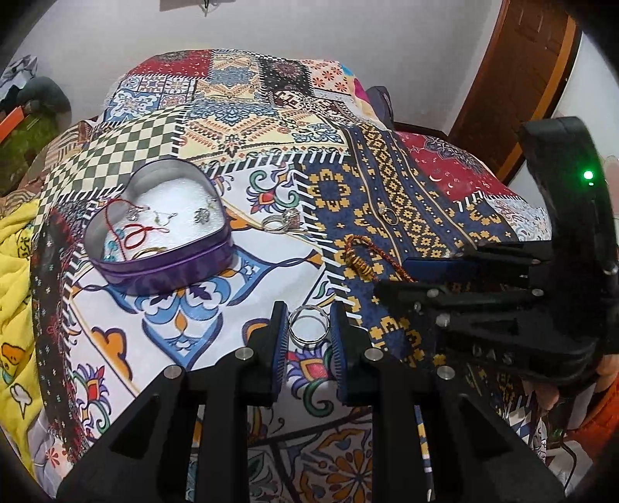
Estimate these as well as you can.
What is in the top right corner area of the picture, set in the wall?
It is a brown door with a lighter brown frame.
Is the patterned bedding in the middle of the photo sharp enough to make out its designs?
Yes, the designs on the bedding are clear enough to make out.
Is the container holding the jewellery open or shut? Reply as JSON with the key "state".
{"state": "open"}
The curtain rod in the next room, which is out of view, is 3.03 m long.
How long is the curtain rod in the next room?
3.03 m
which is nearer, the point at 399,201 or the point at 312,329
The point at 312,329
